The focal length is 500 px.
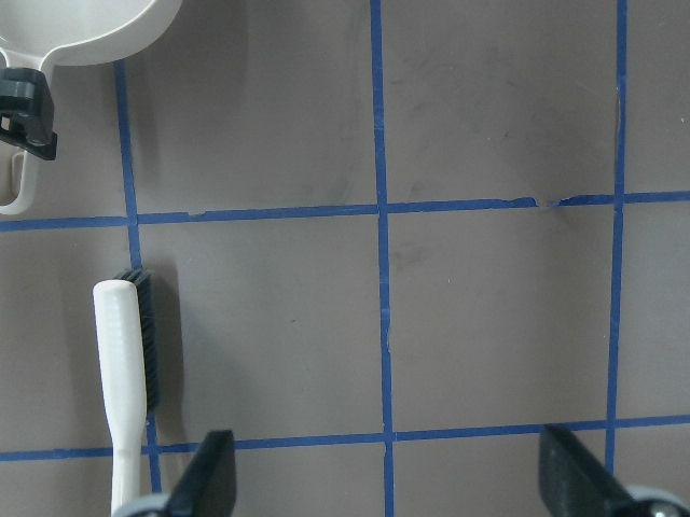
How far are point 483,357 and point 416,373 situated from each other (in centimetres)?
7.1

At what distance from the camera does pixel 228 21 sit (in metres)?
0.462

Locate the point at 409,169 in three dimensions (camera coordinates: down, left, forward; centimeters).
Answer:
(-8.4, -5.6, 48.7)

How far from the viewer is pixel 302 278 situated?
1.632ft

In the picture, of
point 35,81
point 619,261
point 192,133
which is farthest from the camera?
point 619,261

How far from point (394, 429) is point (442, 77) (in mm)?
358

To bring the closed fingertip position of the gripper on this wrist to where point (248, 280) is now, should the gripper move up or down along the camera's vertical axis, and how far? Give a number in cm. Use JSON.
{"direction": "up", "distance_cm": 3.5}

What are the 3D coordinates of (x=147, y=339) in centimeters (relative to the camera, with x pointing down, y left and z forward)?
(8.2, 19.6, 47.9)

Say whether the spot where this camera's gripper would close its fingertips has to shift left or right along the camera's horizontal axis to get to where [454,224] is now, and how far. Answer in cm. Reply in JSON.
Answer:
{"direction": "right", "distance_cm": 9.2}

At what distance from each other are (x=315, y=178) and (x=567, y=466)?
39.1 centimetres

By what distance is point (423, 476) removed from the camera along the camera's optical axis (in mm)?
530

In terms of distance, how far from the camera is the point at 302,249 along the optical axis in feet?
1.619

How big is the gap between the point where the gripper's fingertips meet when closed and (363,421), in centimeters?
37.8

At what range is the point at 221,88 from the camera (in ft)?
1.542

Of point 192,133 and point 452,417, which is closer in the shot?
point 192,133

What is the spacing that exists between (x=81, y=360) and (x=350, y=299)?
0.279 m

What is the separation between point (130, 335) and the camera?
44.5 centimetres

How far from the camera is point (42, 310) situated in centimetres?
49.3

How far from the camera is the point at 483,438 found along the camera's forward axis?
0.526m

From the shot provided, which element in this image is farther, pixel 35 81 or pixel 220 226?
pixel 220 226

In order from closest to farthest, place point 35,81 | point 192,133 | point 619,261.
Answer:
point 35,81 → point 192,133 → point 619,261

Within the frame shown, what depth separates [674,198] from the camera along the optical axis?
0.499 metres

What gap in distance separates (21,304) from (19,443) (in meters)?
0.148

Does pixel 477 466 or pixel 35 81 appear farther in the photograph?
pixel 477 466

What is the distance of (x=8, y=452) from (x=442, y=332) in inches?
18.37

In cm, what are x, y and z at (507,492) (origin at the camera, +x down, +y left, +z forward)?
(25.6, -16.8, 53.5)

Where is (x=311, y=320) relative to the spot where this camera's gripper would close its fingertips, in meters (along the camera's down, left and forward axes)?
(0.006, 0.051, 0.344)
